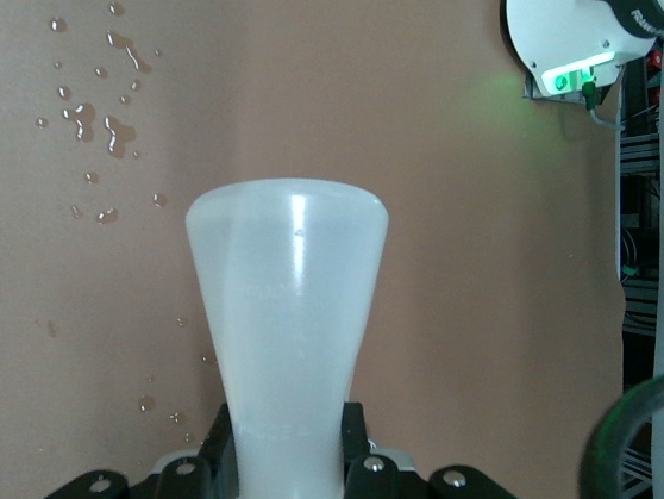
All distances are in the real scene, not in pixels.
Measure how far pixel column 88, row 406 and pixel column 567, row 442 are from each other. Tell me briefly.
roughly 62.2 centimetres
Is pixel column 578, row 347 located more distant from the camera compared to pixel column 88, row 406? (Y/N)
Y.
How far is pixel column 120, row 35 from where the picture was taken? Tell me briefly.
Looks like 34.7 centimetres.
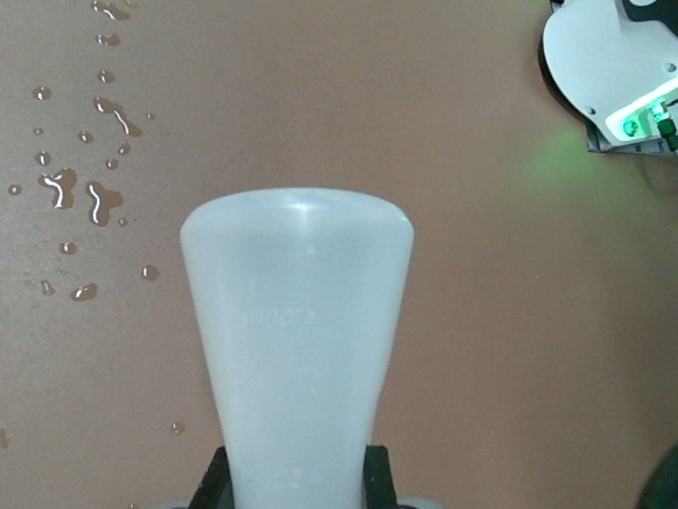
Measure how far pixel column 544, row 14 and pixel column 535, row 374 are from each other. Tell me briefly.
roughly 39.7 centimetres
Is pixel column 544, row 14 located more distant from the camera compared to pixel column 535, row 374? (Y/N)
Y.
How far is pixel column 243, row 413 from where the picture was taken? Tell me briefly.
Looks like 13.3 centimetres.
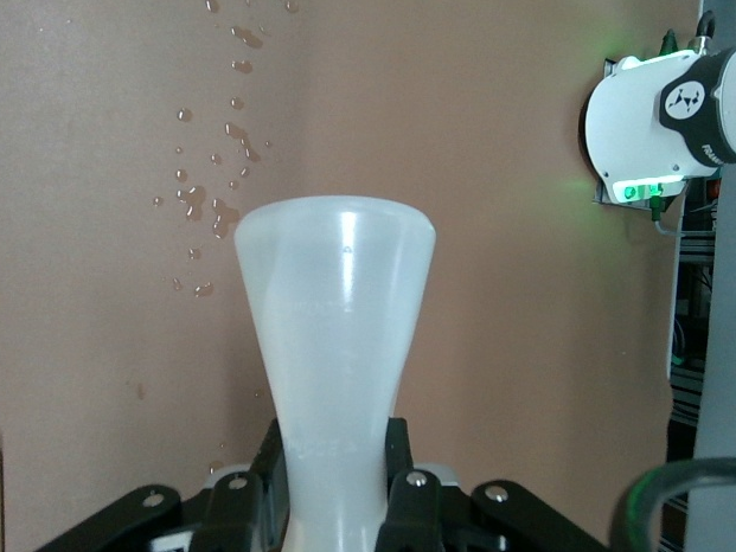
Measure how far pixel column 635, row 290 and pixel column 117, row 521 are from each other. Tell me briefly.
roughly 70.7 centimetres
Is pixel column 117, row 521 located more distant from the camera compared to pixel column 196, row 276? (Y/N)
N.
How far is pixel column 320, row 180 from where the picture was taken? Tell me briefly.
Looks like 41.6 centimetres.
